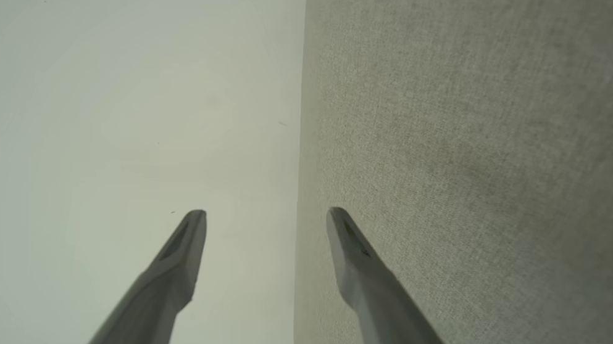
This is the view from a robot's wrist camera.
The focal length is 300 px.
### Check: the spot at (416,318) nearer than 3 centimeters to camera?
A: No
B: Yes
A: No

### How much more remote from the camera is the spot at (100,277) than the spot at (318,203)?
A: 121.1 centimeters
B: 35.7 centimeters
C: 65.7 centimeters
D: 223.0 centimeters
B: 35.7 centimeters

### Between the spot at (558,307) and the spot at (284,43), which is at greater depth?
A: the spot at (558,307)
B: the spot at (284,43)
B: the spot at (284,43)

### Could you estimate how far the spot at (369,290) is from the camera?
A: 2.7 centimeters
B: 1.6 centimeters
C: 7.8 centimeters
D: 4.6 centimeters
C: 7.8 centimeters

